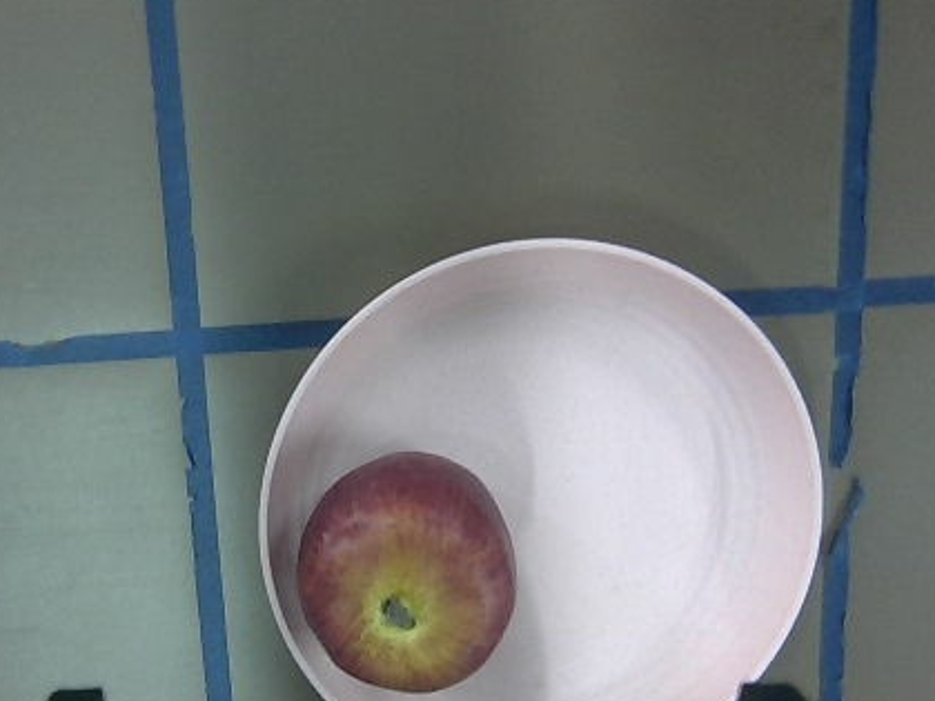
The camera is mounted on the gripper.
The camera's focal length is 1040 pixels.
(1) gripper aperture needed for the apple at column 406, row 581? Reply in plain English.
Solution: The span of the apple at column 406, row 581 from edge to edge is 6.8 centimeters.
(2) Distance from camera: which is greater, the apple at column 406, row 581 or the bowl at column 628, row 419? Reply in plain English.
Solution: Out of the apple at column 406, row 581 and the bowl at column 628, row 419, the one further from the camera is the bowl.
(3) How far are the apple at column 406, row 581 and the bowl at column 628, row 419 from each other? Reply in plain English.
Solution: The distance from the apple at column 406, row 581 to the bowl at column 628, row 419 is 11.7 centimeters.
